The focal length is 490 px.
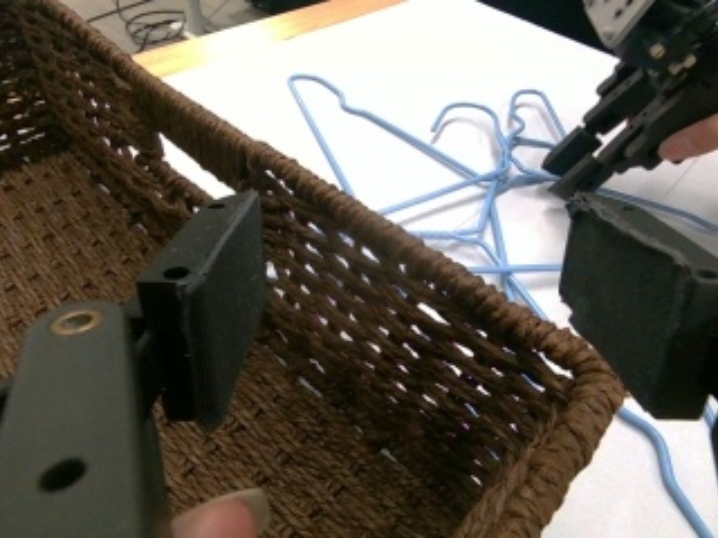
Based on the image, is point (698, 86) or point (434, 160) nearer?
point (698, 86)

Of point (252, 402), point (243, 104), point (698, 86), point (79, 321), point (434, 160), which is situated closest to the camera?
point (79, 321)

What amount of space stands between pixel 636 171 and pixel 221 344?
410 millimetres

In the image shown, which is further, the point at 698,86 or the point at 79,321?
the point at 698,86

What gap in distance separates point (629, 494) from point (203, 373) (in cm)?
21.6

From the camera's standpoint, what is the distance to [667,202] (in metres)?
0.367

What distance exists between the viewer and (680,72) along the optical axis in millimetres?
268

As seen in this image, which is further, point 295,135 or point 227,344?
point 295,135

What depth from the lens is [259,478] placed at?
8.15 inches

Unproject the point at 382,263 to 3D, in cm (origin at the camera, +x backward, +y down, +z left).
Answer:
(-16.2, -0.2, -0.8)

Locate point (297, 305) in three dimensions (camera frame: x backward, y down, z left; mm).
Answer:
(-210, 16, 26)

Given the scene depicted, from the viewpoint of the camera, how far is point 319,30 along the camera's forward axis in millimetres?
535

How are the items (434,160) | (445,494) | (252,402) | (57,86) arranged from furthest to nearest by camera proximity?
(434,160), (57,86), (252,402), (445,494)

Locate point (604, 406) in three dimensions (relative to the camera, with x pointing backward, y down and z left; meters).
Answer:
(-0.111, 0.032, -0.058)

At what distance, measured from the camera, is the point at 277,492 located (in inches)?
8.01

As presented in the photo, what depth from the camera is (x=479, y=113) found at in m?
0.440

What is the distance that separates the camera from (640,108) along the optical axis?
323mm

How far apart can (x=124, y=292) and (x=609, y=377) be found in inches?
9.51

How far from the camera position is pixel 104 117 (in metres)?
0.271

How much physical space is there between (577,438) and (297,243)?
12.3cm

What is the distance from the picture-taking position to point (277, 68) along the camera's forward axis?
1.535 feet

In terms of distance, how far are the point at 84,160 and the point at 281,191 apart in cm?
21.6
